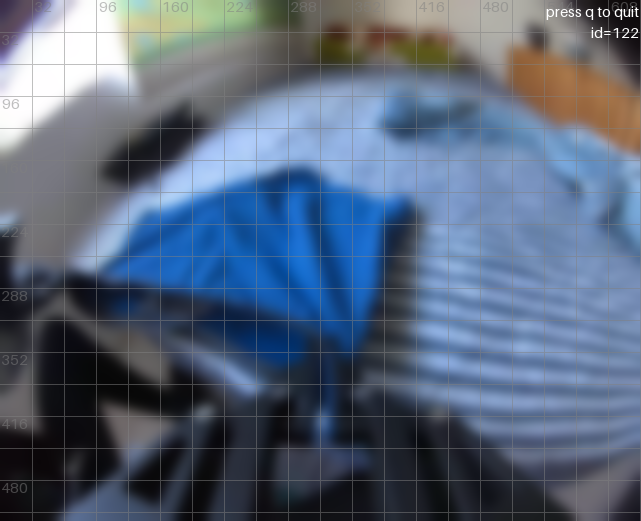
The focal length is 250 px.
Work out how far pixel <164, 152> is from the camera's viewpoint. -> 0.459 meters
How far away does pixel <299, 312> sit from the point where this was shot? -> 0.151 meters
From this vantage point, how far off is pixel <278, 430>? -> 0.063 meters
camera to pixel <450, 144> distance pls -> 0.301 meters
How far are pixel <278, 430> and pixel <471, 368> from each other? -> 0.144 meters
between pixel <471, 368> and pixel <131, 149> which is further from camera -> Pixel <131, 149>
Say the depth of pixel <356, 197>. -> 0.241 meters
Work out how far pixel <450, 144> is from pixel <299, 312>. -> 0.350 meters
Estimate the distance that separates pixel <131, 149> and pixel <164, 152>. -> 0.093 meters
